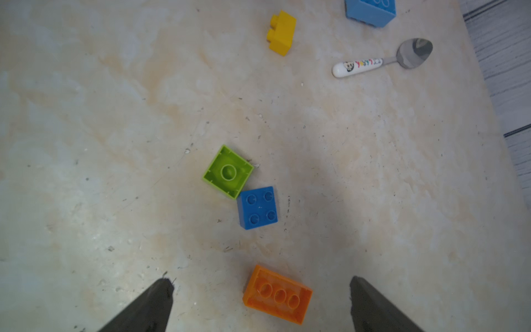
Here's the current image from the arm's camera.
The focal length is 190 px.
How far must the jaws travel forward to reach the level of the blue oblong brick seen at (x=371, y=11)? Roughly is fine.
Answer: 9 in
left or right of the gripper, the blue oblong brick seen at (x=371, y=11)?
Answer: Right
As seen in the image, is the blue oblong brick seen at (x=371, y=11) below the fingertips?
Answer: No
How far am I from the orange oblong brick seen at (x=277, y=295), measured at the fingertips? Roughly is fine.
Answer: 4 in
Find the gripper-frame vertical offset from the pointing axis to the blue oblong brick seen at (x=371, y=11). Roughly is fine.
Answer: Up 6 in
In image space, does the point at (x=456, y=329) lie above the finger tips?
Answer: No
